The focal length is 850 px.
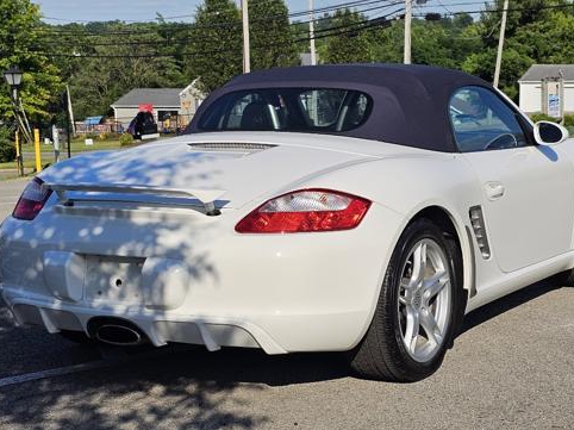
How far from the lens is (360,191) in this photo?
3760 millimetres

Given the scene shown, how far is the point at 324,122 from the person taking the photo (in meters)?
4.78

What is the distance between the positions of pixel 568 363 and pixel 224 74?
72.6 metres

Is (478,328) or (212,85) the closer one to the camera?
(478,328)

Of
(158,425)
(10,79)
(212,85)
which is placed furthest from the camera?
(212,85)

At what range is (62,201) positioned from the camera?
405cm

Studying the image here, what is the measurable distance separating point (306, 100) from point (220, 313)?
5.76 feet

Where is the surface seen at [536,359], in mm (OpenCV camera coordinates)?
(1325, 765, 4487)

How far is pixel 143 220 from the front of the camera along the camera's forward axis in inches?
149

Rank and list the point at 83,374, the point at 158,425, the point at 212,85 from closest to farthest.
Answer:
the point at 158,425
the point at 83,374
the point at 212,85

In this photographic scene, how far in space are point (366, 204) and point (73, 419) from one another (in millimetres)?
1597

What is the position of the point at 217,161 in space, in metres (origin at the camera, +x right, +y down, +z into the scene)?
(-0.34, -0.26, 4.10)

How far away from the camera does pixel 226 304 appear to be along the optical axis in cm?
360

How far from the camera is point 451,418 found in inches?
144

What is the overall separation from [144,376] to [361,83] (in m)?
1.98

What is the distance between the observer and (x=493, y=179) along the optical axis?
4.73 meters

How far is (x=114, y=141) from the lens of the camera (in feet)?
227

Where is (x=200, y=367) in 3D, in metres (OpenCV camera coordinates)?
(-0.46, 0.80, 4.51)

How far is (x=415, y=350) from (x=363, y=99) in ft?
4.74

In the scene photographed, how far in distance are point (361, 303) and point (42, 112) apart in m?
62.6

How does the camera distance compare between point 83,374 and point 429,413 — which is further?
point 83,374

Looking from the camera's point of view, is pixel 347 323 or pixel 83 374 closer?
pixel 347 323

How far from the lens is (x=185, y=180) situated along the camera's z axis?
3860mm
